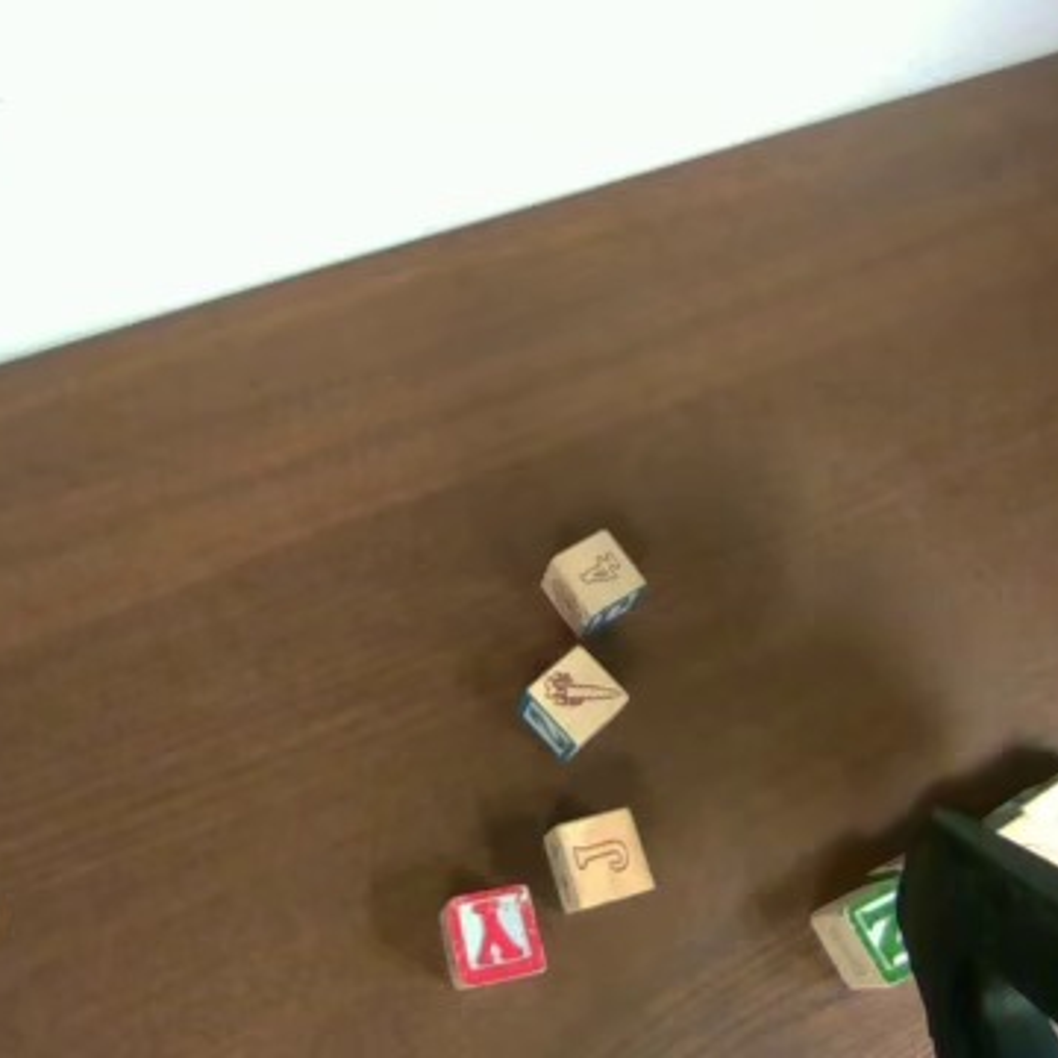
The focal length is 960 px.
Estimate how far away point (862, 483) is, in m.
0.479
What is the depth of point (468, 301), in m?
0.513
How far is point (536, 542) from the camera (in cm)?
44.8
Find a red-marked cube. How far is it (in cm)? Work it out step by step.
Position in the image: (492, 938)
Edge pixels: (447, 946), (537, 928)
Size in the image = √((537 − 447)² + (946 − 928)²) = 92 px
Physical size ≈ 3.3 cm
Distance from the camera = focal length × physical size / size in the image = 960 × 3.3 / 92 = 34.4 cm
